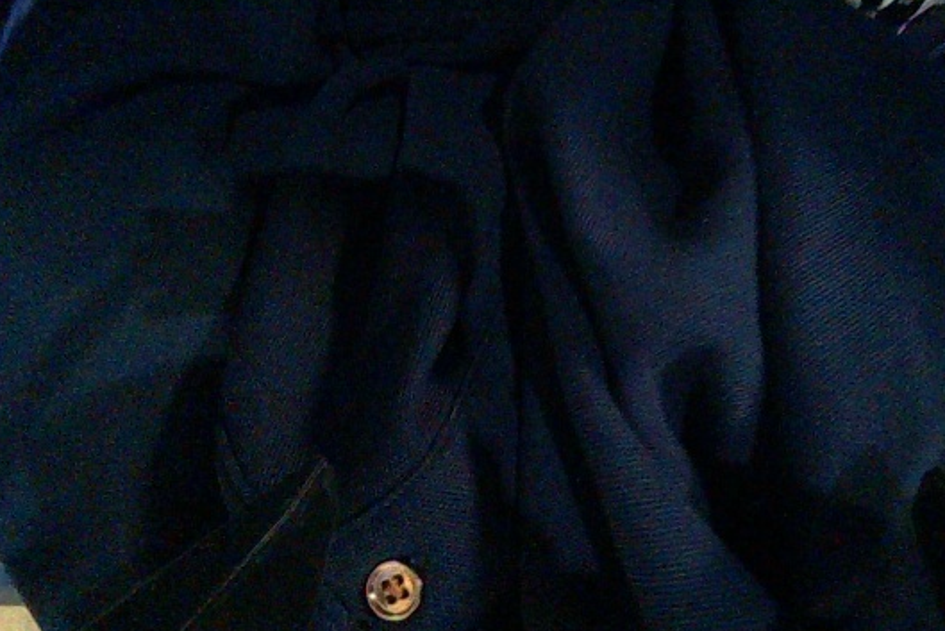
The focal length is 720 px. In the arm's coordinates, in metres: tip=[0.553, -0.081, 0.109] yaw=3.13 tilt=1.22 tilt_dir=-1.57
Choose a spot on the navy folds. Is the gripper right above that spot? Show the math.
Navy folds: pixel (697, 311)
Going straight down, the gripper lands at: (622, 505)
Gap right in the image ≈ 0.012 m
Gap up in the image ≈ 0.025 m
Image right, in the arm's axes = (cos(yaw), sin(yaw)) = (cos(3.13), sin(3.13)) = (-1.000, 0.012)
Image up, in the arm's axes = (-sin(yaw), cos(yaw)) = (-0.012, -1.000)
Move = gap right × image right + gap up × image up = 0.012 × (-1.000, 0.012) + 0.025 × (-0.012, -1.000) = (-0.012, -0.025) m
New position = tip + move = (0.553, -0.081) + (-0.012, -0.025) = (0.541, -0.106) m
Distance to move = √((-0.012)² + (-0.025)²) = 0.028 m
Lined up (within 0.02 m)? 0.028 ≥ 0.02, so no
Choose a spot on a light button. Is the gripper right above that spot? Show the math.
Light button: pixel (395, 588)
Going straight down, the gripper lands at: (622, 505)
Gap right in the image ≈ -0.035 m
Gap up in the image ≈ -0.007 m
Image right, in the arm's axes = (cos(yaw), sin(yaw)) = (cos(3.13), sin(3.13)) = (-1.000, 0.012)
Image up, in the arm's axes = (-sin(yaw), cos(yaw)) = (-0.012, -1.000)
Move = gap right × image right + gap up × image up = -0.035 × (-1.000, 0.012) + (-0.007) × (-0.012, -1.000) = (0.035, 0.007) m
New position = tip + move = (0.553, -0.081) + (0.035, 0.007) = (0.588, -0.074) m
Distance to move = √(0.035² + 0.007²) = 0.036 m
Lined up (within 0.02 m)? 0.036 ≥ 0.02, so no
